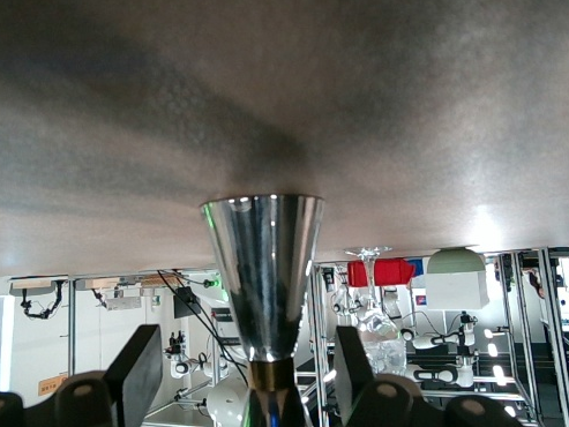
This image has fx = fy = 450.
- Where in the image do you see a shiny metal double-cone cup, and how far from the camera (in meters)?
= (266, 271), 0.136 meters
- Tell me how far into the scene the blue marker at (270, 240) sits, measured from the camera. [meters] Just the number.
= not visible
